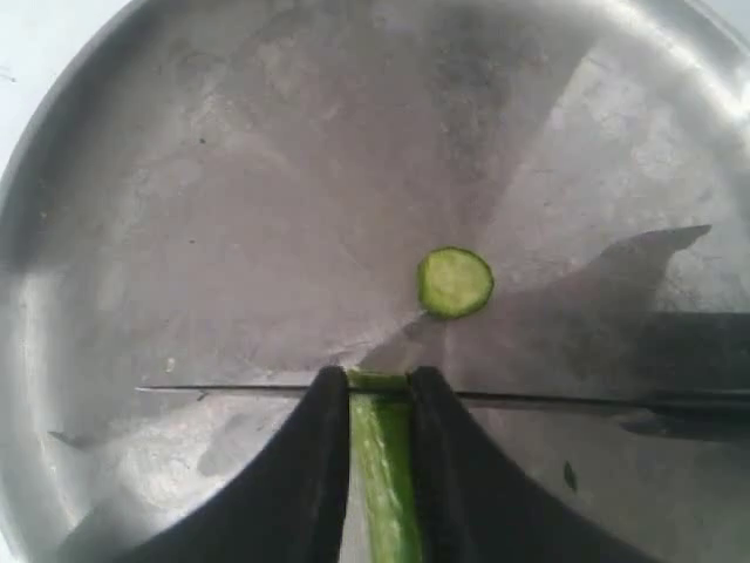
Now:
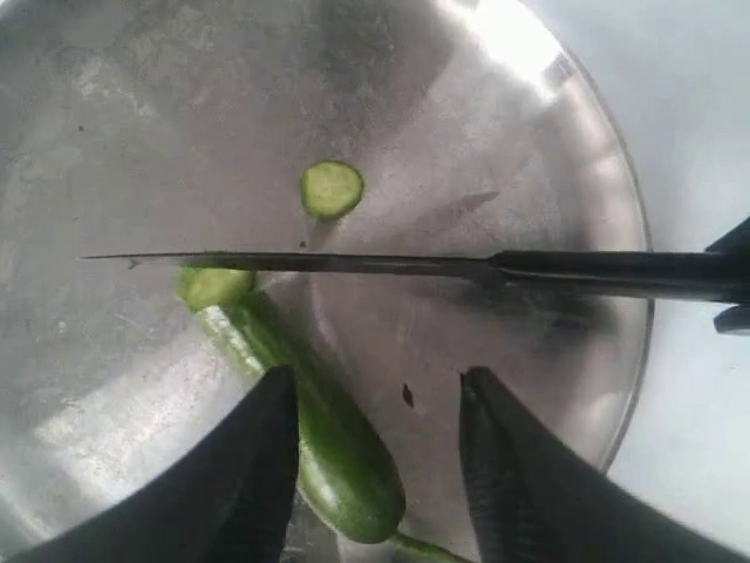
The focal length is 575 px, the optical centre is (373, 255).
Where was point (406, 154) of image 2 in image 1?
[562, 180]
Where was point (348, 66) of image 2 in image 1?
[496, 78]
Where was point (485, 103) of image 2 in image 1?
[659, 123]
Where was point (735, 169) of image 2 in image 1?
out of view
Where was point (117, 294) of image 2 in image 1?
[232, 330]
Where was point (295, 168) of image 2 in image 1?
[433, 192]
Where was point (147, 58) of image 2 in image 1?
[275, 66]
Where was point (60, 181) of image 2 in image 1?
[177, 199]
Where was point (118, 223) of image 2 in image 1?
[237, 248]
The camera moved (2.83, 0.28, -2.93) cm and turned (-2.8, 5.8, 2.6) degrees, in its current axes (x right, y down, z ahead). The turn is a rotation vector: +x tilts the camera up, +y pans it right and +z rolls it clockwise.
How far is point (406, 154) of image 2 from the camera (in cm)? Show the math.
Same point in image 1: (562, 180)
Lens distortion: small
Without the rotation = (562, 180) rotated by (2.8, -5.8, -2.6) degrees = (496, 147)
Parallax in x = 496 − 406 = 90 px
Pixels from centre = 496 − 373 = 123 px
Depth = (focal length × move right − pixels from centre × move ahead) / parallax = (575 × 2.83 − 123 × (-2.93)) / 90 = (1627.25 − (-360.39)) / 90 = 1987.64 / 90 = 22.1 cm
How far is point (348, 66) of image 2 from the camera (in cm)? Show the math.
Same point in image 1: (496, 78)
Lens distortion: small
Without the rotation = (496, 78) rotated by (2.8, -5.8, -2.6) degrees = (429, 46)
Parallax in x = 429 − 348 = 81 px
Pixels from centre = 429 − 373 = 56 px
Depth = (focal length × move right − pixels from centre × move ahead) / parallax = (575 × 2.83 − 56 × (-2.93)) / 81 = (1627.25 − (-164.08)) / 81 = 1791.33 / 81 = 22.1 cm
